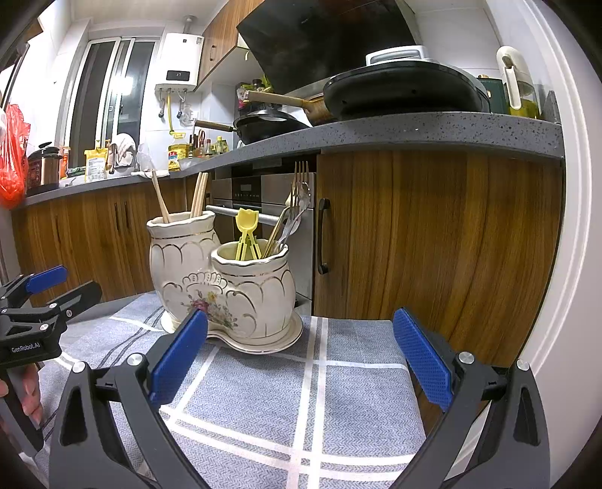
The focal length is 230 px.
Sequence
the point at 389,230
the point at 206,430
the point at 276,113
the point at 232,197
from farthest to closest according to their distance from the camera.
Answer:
the point at 276,113 → the point at 232,197 → the point at 389,230 → the point at 206,430

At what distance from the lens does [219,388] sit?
0.19m

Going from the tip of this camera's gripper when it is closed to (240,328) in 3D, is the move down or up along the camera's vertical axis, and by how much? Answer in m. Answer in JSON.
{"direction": "down", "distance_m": 0.045}

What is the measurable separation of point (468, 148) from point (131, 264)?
1.47m

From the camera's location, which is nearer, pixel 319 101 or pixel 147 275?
pixel 319 101

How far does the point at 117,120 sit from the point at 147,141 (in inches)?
16.49

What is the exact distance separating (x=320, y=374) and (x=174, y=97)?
2052 mm

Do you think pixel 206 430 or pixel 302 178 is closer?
pixel 206 430

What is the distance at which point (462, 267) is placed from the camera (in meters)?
0.26

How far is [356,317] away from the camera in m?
0.43

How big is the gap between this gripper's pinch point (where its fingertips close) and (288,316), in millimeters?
113

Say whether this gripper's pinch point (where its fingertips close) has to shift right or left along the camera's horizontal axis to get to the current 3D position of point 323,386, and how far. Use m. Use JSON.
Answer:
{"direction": "right", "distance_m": 0.023}

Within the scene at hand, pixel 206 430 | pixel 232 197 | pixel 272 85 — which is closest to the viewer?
pixel 206 430

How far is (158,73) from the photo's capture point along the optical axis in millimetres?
1132

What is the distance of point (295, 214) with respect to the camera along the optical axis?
0.26 m

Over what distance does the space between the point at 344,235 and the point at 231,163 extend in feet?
1.43

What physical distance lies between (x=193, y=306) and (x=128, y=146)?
159.6cm

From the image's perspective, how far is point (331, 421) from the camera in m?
0.15

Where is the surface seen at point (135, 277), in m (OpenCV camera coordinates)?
(-0.950, 0.176, 1.106)

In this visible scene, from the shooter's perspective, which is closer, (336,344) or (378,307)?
(336,344)

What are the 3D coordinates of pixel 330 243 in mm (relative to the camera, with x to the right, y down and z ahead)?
(64, -7, 451)

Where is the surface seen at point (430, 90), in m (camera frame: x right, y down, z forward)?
(0.175, -0.208, 0.216)

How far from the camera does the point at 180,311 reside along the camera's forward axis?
0.23m

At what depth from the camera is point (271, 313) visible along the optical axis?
21.6 cm

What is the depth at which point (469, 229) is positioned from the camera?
0.810ft

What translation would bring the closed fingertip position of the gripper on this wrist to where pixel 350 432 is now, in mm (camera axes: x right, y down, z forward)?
(42, 116, 13)
